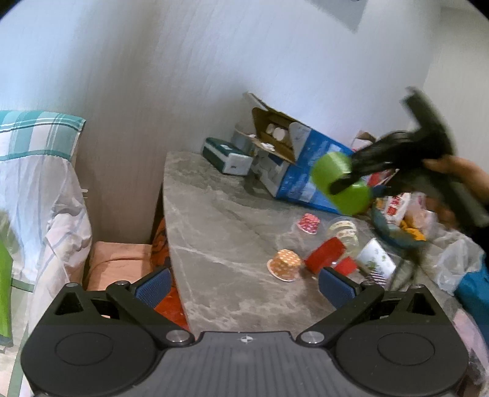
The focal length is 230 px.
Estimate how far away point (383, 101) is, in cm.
81.9
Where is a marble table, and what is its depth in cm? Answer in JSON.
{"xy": [220, 220], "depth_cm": 40.3}
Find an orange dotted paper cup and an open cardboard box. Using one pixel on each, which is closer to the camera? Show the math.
Orange dotted paper cup: at (286, 264), depth ≈ 31.4 cm
Open cardboard box: at (275, 134), depth ≈ 64.1 cm
Comparison: 31.4 < 64.1
Answer: orange dotted paper cup
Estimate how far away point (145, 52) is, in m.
0.47
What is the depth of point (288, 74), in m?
0.65
